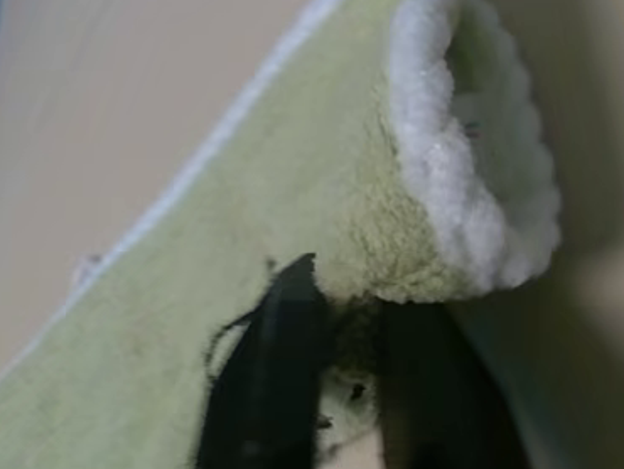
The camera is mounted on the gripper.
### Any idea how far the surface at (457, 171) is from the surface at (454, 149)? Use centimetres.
0.4cm

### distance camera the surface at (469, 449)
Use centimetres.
8.1cm

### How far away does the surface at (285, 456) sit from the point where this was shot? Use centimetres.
8.0cm

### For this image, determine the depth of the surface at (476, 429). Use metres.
0.084m

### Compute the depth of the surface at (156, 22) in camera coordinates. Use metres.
0.391m

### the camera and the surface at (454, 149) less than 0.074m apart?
no

